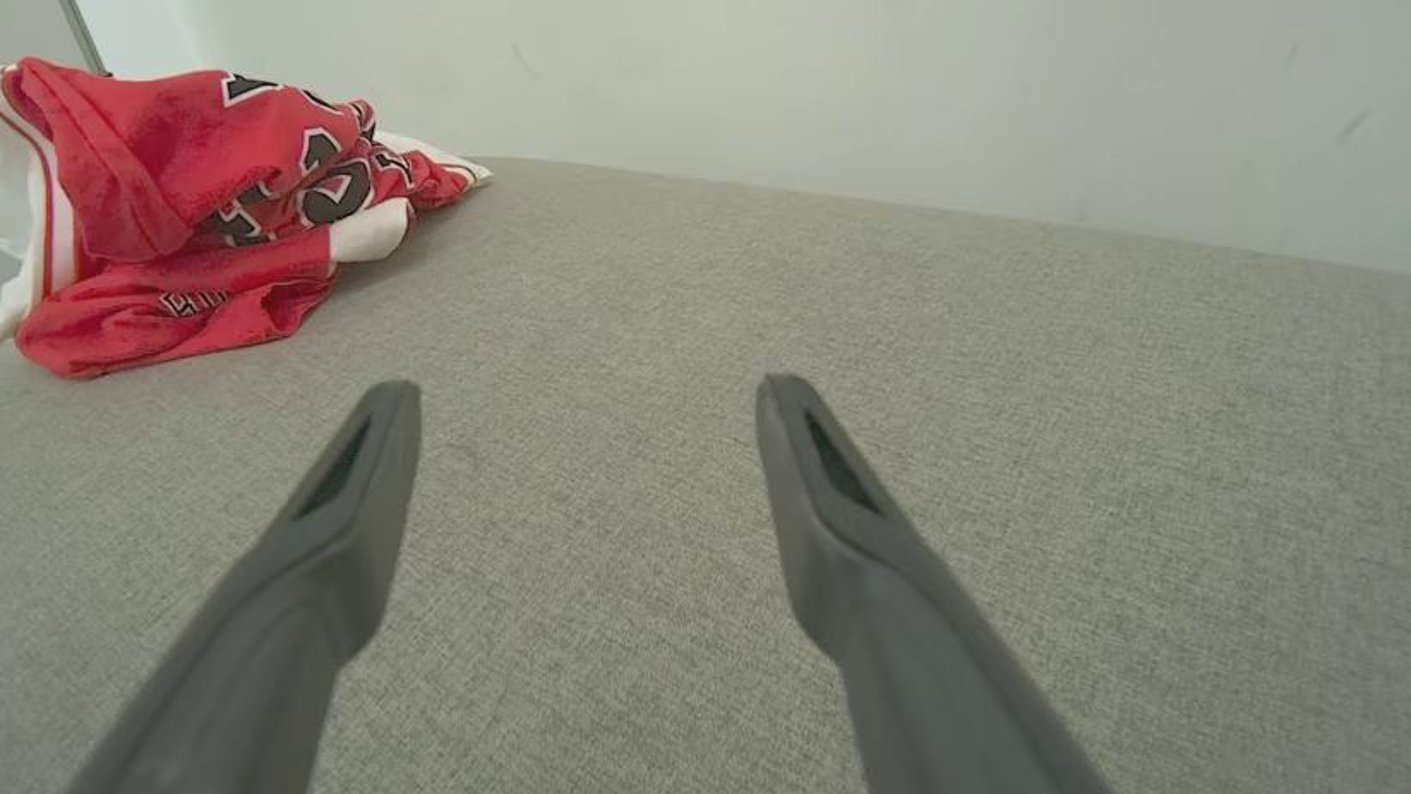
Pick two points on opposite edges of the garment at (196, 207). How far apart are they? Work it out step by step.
Real size: about 12.3 cm
Endpoints: (187, 356), (206, 72)
Size in the image = sqrt((206 - 187)^2 + (356 - 72)^2) = 285 px
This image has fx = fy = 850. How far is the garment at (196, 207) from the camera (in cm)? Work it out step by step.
Depth = focal length * real size / size in the image = 850 * 12.3 / 285 = 36.7 cm
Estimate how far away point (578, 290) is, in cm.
35.1
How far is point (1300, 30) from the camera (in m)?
0.413
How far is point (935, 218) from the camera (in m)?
0.393
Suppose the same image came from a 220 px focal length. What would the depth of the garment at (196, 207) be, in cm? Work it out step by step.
Depth = focal length * real size / size in the image = 220 * 12.3 / 285 = 9.5 cm
